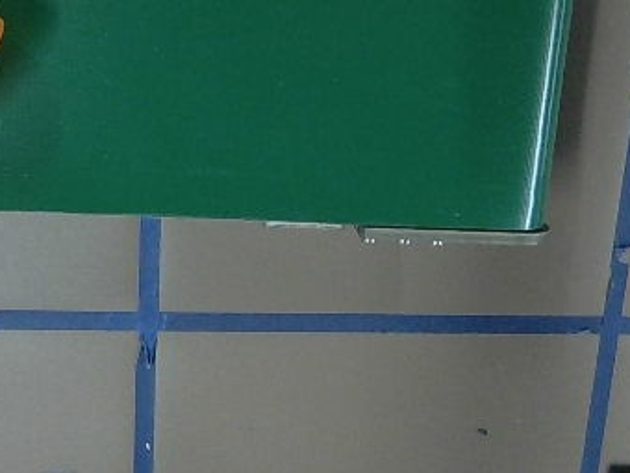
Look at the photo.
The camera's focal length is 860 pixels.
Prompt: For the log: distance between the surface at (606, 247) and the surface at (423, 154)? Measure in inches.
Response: 6.0 in.

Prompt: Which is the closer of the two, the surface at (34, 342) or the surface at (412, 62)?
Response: The surface at (412, 62).

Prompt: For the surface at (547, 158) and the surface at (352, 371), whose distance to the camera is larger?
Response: The surface at (352, 371).

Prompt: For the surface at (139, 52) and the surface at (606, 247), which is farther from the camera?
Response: The surface at (606, 247).

